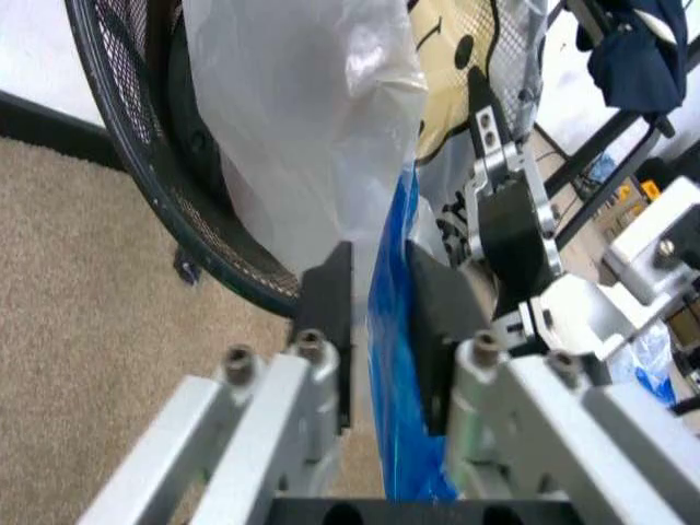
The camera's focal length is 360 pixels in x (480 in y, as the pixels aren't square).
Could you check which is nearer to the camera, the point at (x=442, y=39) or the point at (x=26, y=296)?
The point at (x=442, y=39).

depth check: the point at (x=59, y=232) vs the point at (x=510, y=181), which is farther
The point at (x=59, y=232).

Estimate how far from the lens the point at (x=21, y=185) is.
About 18.0 inches.

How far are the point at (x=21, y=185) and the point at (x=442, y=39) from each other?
About 21.1 inches.

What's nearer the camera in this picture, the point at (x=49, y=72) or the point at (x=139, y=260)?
The point at (x=49, y=72).

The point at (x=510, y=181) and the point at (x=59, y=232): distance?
About 21.1 inches.

